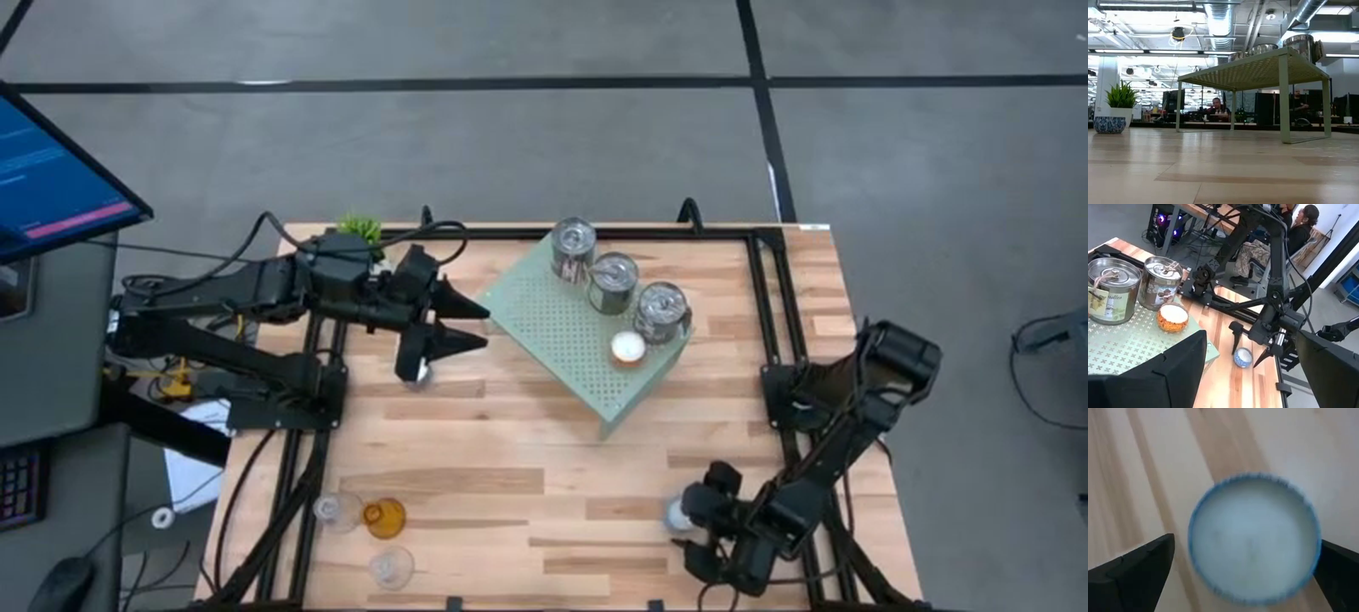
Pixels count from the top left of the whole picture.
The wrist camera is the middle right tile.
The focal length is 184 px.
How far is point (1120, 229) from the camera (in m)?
2.498
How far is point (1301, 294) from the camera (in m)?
0.680
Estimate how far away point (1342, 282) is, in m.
4.510
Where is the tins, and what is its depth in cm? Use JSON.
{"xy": [1110, 289], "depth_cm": 28.0}
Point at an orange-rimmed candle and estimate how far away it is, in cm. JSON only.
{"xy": [1172, 317], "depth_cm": 37.1}
